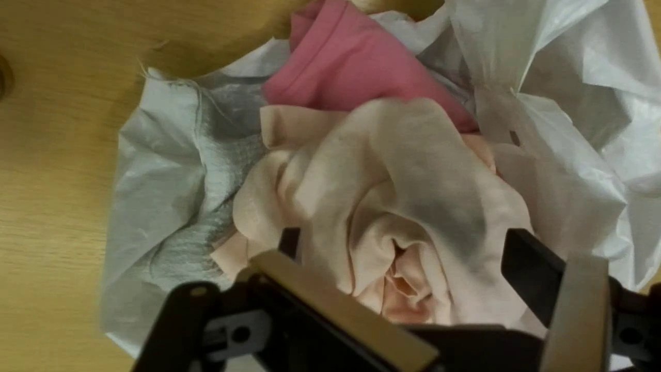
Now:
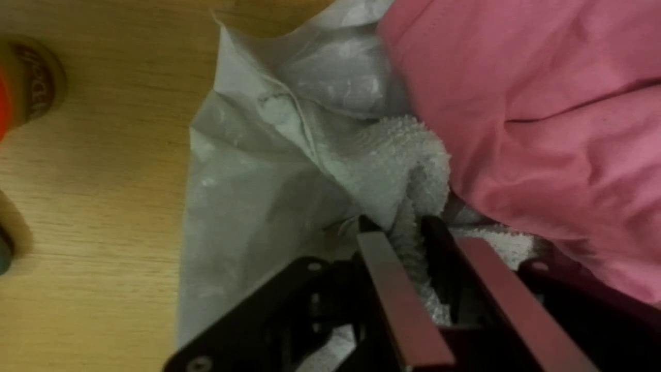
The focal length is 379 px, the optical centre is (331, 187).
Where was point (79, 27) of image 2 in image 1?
[29, 42]
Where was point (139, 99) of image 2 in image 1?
[75, 102]
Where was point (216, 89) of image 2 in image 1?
[141, 106]
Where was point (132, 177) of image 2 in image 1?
[62, 161]
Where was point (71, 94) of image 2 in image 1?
[15, 91]
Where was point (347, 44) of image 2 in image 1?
[243, 86]
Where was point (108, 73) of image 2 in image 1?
[50, 79]
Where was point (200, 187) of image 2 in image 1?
[124, 177]
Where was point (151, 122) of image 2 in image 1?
[84, 120]
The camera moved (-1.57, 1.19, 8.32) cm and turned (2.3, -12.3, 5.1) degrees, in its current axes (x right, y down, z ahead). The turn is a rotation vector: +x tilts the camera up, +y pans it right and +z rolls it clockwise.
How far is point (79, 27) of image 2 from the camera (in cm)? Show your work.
In image 1: (29, 42)
Lens distortion: small
Corrected for the turn = (29, 42) rotated by (-2.3, 12.3, -5.1) degrees = (138, 97)
Shift in y = 97 − 27 = 70 px
Pixels from centre = 97 − 187 = -90 px
Depth = (focal length × move down − pixels from centre × move ahead) ÷ shift = (379 × 1.19 − (-90) × 8.32) ÷ 70 = (451.01 − (-748.8)) ÷ 70 = 1199.81 ÷ 70 = 17.1 cm
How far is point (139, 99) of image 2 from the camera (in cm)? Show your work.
In image 1: (75, 102)
Lens distortion: small
Corrected for the turn = (75, 102) rotated by (-2.3, 12.3, -5.1) degrees = (176, 143)
Shift in y = 143 − 99 = 44 px
Pixels from centre = 143 − 187 = -44 px
Depth = (focal length × move down − pixels from centre × move ahead) ÷ shift = (379 × 1.19 − (-44) × 8.32) ÷ 44 = (451.01 − (-366.08)) ÷ 44 = 817.09 ÷ 44 = 18.6 cm
